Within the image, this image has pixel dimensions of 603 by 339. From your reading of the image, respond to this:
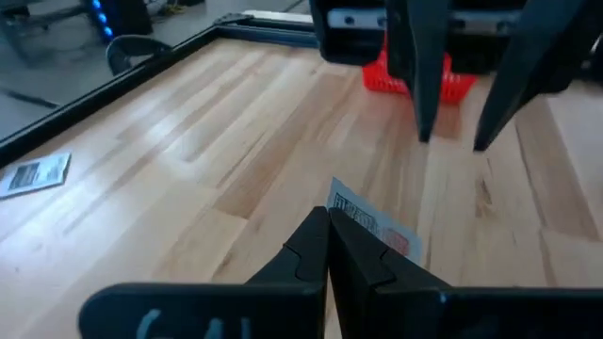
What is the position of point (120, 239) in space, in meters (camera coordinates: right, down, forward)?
(-0.148, 0.054, 0.245)

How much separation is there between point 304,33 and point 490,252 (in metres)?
0.47

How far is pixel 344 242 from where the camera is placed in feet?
0.26

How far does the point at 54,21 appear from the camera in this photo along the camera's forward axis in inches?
127.44

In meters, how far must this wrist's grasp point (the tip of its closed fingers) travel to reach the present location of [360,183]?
0.18

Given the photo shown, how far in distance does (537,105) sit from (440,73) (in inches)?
13.80

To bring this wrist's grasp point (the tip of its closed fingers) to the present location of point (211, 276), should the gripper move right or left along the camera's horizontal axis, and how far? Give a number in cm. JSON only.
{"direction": "left", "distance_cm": 7.7}

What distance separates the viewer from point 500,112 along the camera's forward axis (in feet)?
0.37

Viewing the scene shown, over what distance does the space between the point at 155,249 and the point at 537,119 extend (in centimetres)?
43.0

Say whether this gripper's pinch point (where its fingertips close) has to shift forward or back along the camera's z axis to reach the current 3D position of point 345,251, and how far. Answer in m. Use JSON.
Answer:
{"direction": "back", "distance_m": 0.030}

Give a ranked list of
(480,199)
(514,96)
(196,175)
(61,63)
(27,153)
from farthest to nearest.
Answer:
(61,63) > (27,153) > (196,175) > (480,199) > (514,96)

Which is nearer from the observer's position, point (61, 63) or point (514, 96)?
point (514, 96)

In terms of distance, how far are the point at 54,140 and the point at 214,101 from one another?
188 millimetres

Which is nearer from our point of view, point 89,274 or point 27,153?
point 89,274

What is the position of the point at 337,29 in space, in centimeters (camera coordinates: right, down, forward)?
(2.1, -9.0, 19.1)

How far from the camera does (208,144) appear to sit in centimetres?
33.6

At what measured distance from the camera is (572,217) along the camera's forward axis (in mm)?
250

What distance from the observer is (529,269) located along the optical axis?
217 mm

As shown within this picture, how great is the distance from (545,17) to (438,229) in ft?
0.54

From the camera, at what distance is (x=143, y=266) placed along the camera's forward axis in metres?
0.23

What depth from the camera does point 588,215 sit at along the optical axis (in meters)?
0.25

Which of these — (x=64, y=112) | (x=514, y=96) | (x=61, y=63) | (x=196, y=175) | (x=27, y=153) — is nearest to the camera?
(x=514, y=96)

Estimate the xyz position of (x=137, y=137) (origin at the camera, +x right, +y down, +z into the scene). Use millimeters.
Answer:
(-191, -40, 348)

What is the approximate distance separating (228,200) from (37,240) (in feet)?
0.51

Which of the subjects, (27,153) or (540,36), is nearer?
(540,36)

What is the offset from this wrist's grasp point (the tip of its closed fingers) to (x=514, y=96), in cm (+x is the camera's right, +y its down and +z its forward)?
(6.9, -4.8, 0.4)

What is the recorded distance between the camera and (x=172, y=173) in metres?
0.30
